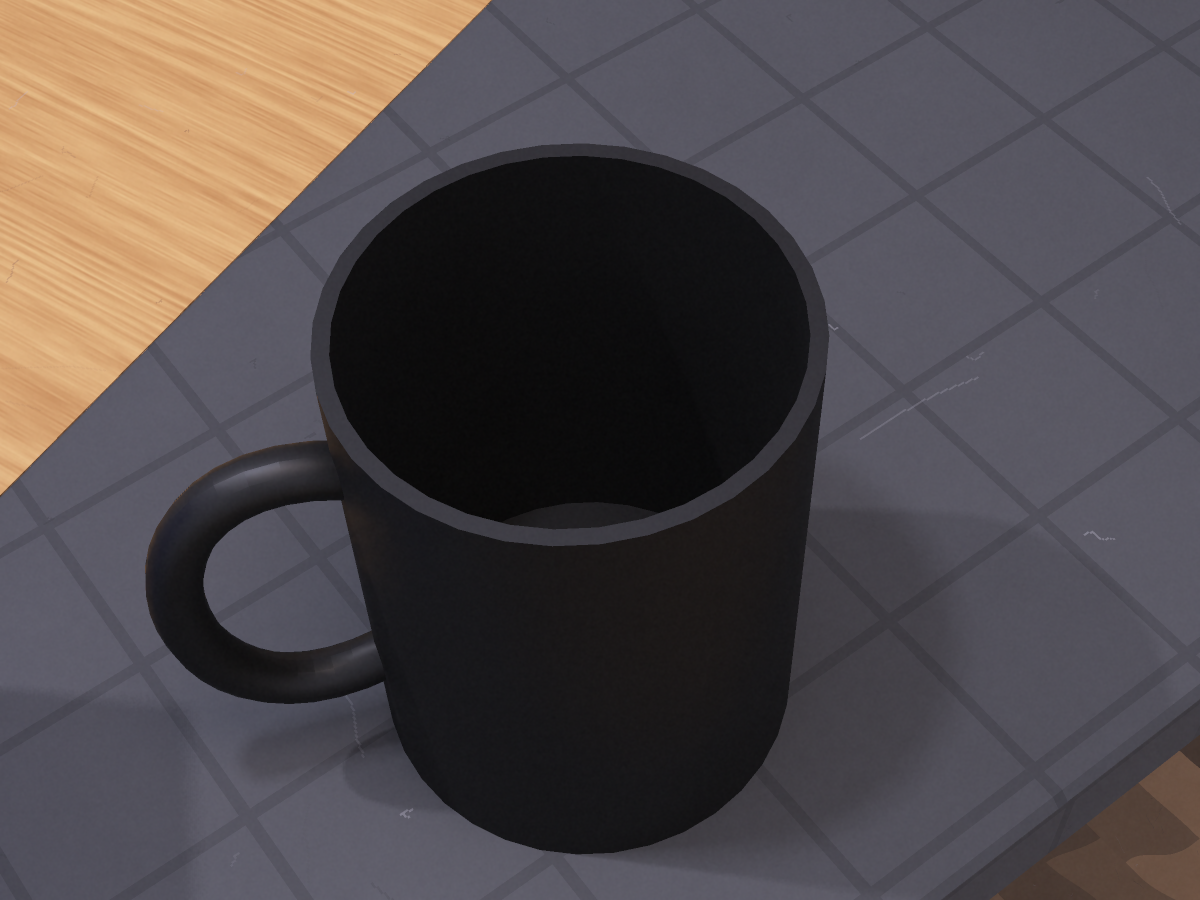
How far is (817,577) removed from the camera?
1.338ft

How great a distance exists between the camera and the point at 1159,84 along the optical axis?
0.493 metres

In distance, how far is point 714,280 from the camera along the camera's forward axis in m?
0.342

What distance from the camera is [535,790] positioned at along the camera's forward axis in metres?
0.352

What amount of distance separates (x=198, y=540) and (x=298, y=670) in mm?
55

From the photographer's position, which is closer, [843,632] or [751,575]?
[751,575]

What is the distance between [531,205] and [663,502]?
93 millimetres

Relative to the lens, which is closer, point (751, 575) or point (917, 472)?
point (751, 575)

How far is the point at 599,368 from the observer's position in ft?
1.238

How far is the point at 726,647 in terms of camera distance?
0.324m

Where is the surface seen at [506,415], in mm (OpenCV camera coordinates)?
(-19, -7, 385)

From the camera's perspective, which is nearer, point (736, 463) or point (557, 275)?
point (557, 275)

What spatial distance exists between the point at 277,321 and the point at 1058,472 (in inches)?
7.21

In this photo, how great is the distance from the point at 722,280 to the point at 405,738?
0.366 feet

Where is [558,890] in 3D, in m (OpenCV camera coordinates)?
(-0.008, 0.085, 0.368)

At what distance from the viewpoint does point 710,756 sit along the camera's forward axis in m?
0.354

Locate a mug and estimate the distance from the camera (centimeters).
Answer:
(549, 412), 38.8 centimeters

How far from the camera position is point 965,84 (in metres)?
0.494
